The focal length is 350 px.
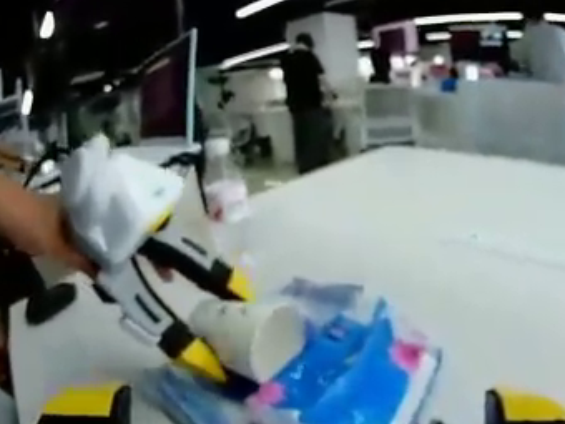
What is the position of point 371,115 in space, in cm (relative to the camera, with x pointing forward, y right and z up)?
(274.4, 71.7, 79.7)

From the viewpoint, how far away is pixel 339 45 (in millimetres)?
5023

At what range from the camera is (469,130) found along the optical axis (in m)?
1.15

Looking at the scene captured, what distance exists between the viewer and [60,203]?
9.08 inches

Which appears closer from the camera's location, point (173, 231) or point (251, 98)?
point (173, 231)

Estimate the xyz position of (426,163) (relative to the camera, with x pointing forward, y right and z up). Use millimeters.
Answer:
(891, 386, 135)

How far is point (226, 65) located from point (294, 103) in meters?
2.14

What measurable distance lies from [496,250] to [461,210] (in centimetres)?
15.8

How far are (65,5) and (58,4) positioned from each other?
0.03 m

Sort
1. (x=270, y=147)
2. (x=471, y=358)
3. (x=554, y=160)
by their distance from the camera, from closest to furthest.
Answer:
(x=471, y=358) < (x=554, y=160) < (x=270, y=147)

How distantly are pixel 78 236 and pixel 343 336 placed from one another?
0.730 feet

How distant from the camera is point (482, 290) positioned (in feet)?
1.14

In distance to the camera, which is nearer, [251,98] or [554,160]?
[554,160]

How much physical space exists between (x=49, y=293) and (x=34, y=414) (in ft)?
0.84

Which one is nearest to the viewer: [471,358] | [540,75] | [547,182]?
[471,358]

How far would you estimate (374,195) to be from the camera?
706 millimetres

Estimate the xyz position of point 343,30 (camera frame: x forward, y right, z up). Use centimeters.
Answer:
(499.3, 91.8, 288.4)

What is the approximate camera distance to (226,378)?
27.3 cm

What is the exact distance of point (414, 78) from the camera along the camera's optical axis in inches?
125.92

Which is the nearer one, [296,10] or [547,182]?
[547,182]

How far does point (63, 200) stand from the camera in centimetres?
19.2

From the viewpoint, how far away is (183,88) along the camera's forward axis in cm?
67.0

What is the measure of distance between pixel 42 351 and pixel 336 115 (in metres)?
3.75
